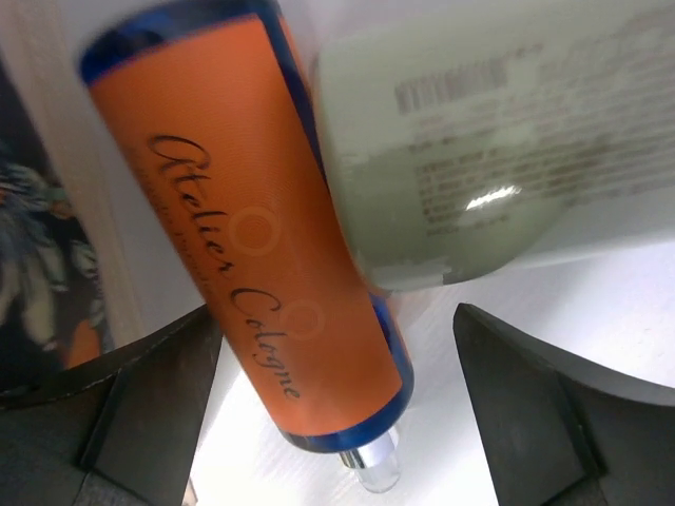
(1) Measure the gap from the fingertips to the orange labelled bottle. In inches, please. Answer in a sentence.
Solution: The straight-line distance between the gripper tips and the orange labelled bottle is 3.5 in.
